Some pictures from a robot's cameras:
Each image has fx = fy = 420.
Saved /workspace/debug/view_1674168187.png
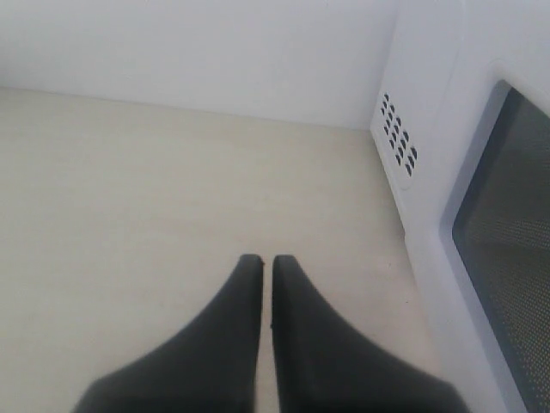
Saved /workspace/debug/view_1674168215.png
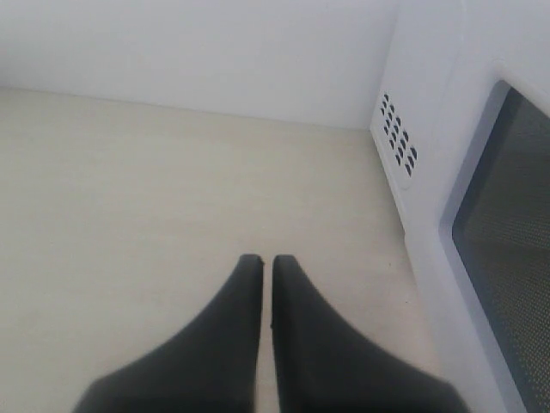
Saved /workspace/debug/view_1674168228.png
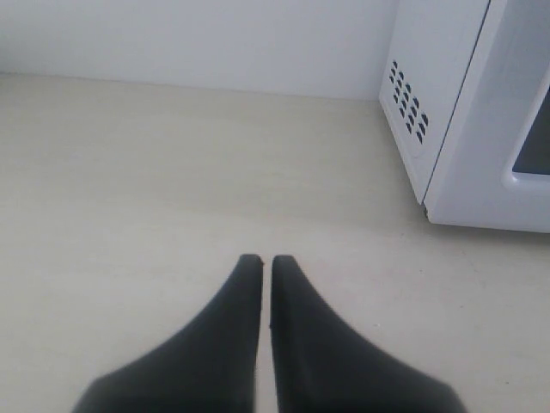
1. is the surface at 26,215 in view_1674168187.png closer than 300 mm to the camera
no
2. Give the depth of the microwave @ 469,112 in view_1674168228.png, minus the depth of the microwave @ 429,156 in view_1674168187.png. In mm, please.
-69
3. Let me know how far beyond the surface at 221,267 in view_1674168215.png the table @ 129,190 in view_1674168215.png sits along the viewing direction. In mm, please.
90
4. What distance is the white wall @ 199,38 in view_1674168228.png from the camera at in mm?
620
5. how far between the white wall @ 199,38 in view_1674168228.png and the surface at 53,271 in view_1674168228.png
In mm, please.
396
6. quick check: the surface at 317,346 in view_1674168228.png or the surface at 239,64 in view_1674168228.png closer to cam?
surface at 317,346 in view_1674168228.png
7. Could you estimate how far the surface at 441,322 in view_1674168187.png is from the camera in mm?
341
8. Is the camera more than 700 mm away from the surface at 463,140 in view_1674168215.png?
no
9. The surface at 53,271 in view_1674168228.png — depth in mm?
357
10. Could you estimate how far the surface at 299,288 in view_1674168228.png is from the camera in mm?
92
